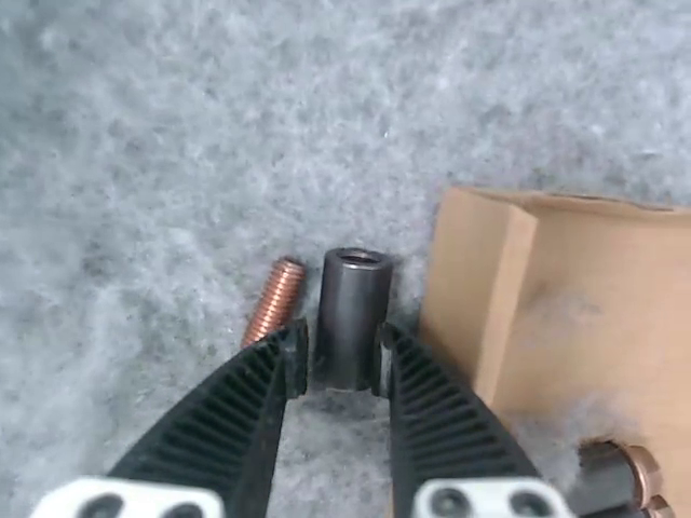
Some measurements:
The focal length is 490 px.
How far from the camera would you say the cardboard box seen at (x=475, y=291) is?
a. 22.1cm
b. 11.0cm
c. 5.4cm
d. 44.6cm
b
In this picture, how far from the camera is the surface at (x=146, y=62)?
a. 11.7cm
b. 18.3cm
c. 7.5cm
a
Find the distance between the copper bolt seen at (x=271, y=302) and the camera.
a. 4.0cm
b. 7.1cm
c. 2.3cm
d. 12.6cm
d
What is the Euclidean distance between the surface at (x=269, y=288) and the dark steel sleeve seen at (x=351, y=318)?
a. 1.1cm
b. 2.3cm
b
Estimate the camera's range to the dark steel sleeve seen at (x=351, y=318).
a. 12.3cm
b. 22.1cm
a
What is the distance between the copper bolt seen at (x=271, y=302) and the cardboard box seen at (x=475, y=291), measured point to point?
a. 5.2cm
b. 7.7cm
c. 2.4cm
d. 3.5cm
a
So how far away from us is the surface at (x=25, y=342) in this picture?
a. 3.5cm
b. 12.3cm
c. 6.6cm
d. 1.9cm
b
